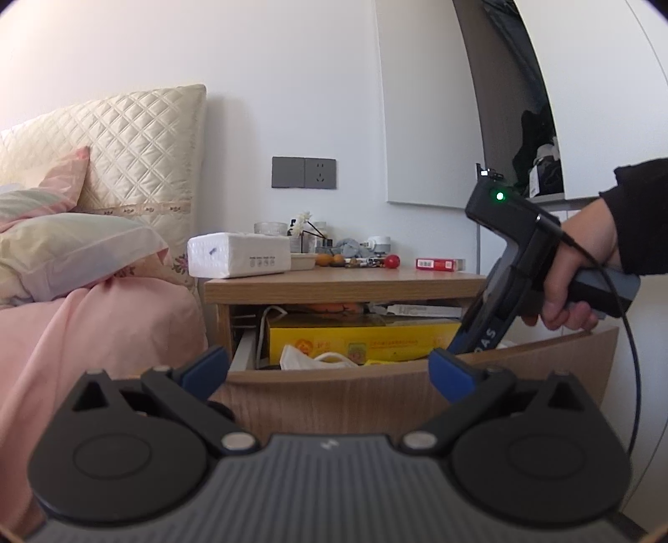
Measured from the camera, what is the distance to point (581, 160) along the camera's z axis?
0.481 meters

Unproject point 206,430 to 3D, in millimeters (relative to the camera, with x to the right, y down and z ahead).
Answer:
(-30, 36, 62)

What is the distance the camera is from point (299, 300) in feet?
1.163

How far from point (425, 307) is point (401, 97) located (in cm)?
68.9

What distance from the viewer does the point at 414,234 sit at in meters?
0.876

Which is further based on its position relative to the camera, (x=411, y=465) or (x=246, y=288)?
(x=246, y=288)

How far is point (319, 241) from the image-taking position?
750 millimetres

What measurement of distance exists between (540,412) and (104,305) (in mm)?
394

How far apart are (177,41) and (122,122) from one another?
0.374 metres

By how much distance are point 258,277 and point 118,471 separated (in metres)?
0.360

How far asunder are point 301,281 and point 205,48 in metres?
0.851

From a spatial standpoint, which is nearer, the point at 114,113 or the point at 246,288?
the point at 246,288

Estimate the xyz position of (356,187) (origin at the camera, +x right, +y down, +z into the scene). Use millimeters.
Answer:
(68, -249, 830)

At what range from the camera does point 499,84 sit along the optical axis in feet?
2.838

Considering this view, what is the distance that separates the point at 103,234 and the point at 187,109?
44.2 cm

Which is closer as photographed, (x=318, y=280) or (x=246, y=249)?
(x=318, y=280)

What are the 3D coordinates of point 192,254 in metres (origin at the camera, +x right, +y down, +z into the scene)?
(-0.198, -0.033, 0.407)

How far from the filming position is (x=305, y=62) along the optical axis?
761mm

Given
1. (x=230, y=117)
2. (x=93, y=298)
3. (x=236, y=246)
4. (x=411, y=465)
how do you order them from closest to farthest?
(x=411, y=465) < (x=93, y=298) < (x=236, y=246) < (x=230, y=117)

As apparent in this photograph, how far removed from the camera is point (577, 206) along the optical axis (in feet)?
1.737

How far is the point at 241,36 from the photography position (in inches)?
27.82

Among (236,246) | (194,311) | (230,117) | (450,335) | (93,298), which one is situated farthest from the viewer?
(230,117)

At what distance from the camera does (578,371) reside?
0.600ft
